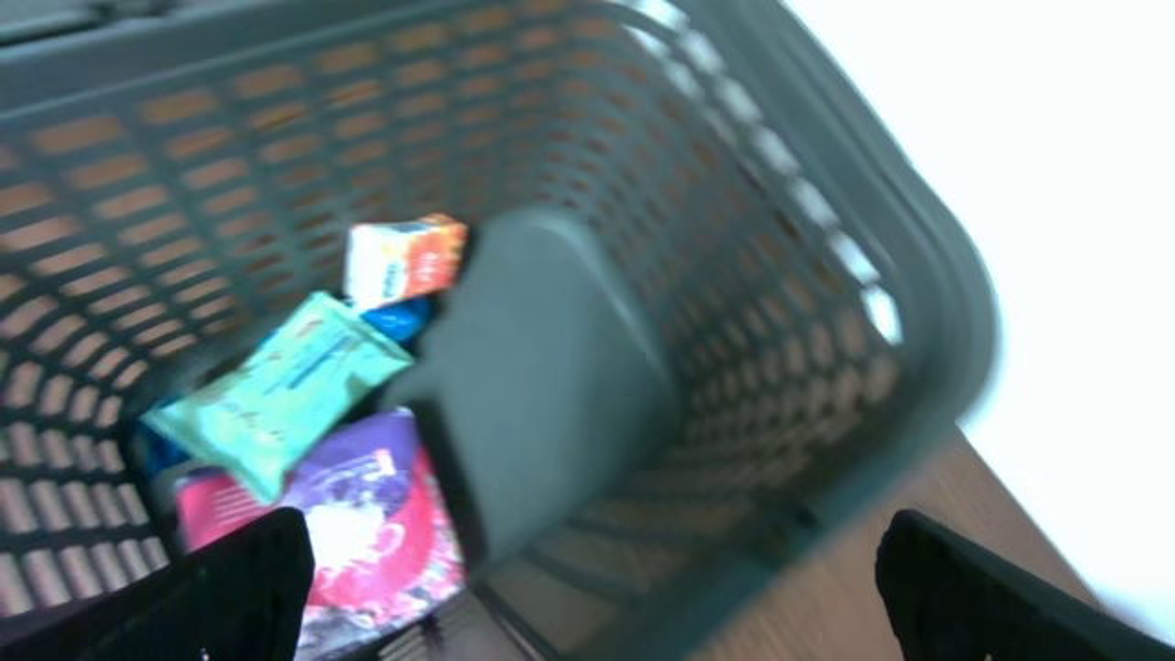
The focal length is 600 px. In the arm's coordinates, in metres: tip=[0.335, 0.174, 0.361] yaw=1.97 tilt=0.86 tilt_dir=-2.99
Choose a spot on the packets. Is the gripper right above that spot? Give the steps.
Packets: at (302, 375)
Where the gripper would land: (452, 555)
Offset right in the picture ≈ -0.098 m
Offset up in the picture ≈ 0.099 m
Picture right, in the arm's axes = (cos(yaw), sin(yaw)) = (cos(1.97), sin(1.97)) = (-0.389, 0.921)
Picture up, in the arm's axes = (-sin(yaw), cos(yaw)) = (-0.921, -0.389)
Move = offset right × picture right + offset up × picture up = -0.098 × (-0.389, 0.921) + 0.099 × (-0.921, -0.389) = (-0.053, -0.129) m
New position = tip + move = (0.335, 0.174) + (-0.053, -0.129) = (0.282, 0.045) m
Distance to move = √((-0.053)² + (-0.129)²) = 0.139 m
Lined up (within 0.02 m)? 0.139 ≥ 0.02, so no
